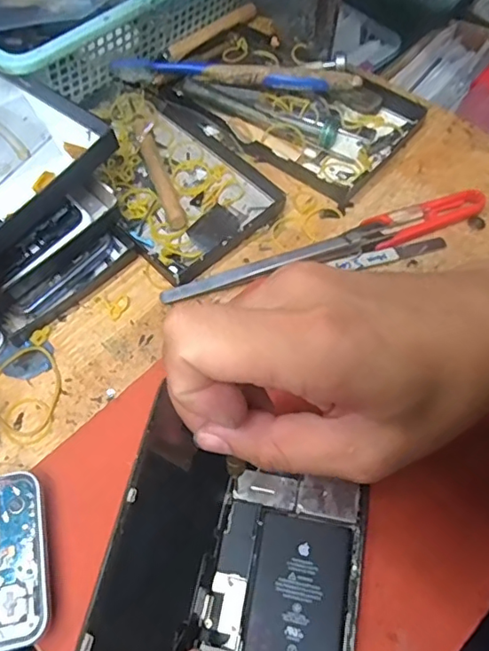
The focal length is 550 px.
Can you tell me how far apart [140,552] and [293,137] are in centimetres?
29.9

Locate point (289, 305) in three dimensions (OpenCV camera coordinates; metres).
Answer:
(0.015, -0.006, 0.182)

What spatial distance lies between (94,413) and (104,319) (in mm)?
63

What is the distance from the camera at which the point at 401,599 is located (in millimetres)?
258

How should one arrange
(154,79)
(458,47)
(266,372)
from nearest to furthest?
(266,372) → (154,79) → (458,47)

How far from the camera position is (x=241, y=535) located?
10.44 inches

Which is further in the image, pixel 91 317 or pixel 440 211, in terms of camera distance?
pixel 440 211

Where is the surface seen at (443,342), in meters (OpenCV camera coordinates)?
(0.066, 0.006, 0.188)

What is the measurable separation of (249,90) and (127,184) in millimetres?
121

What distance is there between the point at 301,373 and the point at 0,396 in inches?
8.37

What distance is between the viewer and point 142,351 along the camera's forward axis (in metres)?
0.327

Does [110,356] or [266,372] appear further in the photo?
[110,356]

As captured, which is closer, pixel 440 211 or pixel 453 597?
pixel 453 597

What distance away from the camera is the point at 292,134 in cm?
39.8

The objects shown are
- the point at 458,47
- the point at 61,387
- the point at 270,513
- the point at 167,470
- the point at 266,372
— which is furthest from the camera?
the point at 458,47

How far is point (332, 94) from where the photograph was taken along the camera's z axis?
42.5cm

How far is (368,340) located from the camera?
177 mm

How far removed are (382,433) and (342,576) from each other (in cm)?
10.2

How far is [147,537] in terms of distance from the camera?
0.733ft

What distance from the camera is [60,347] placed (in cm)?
32.6

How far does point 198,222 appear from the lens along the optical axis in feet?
1.193

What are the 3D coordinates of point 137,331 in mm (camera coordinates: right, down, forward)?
(-67, 4, 334)
